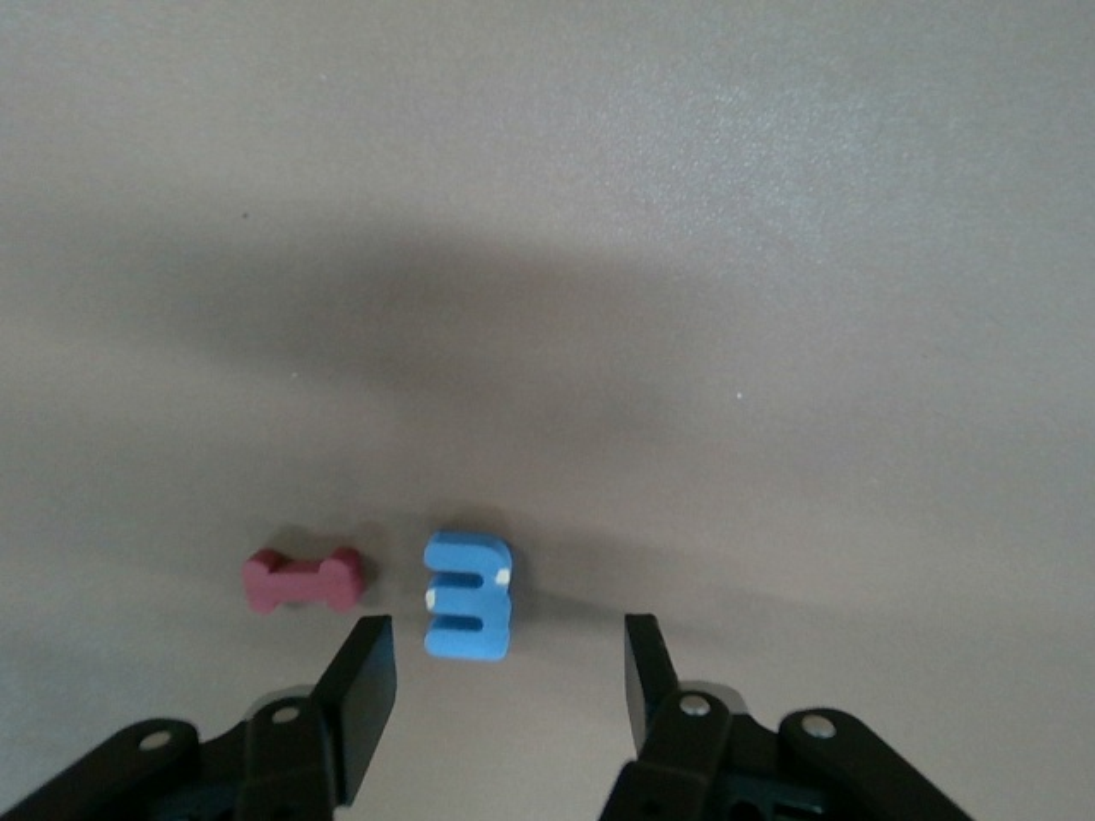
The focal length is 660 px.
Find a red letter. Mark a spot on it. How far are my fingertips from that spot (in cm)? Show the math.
Where the fingertips would meet: at (507, 654), depth ~ 16.4 cm
Red letter: at (301, 580), depth ~ 18.5 cm
Forward = object depth - fingertip depth = 18.5 - 16.4 = 2.1 cm
Right of the fingertips ~ -5.9 cm
Down from the fingertips ~ -1.3 cm
Distance = sqrt(forward**2 + right**2 + down**2) = sqrt(2.1**2 + (-5.9)**2 + (-1.3)**2) = 6.4 cm
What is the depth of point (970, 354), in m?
0.166
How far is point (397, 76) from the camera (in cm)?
15.7
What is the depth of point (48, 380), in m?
0.181
